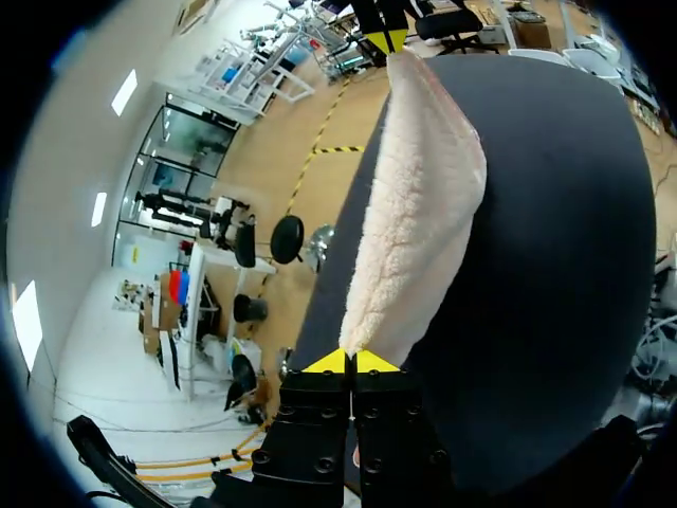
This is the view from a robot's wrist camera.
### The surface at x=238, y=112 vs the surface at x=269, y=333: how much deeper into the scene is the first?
1.09 m

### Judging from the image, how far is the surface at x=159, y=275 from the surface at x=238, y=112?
3.63 m

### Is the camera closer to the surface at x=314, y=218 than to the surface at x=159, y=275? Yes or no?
yes

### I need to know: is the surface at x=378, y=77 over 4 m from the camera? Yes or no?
no

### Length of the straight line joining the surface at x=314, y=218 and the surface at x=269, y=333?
1.06 m

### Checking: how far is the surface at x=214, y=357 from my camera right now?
2.01 m

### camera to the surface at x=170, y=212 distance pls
1.98 m

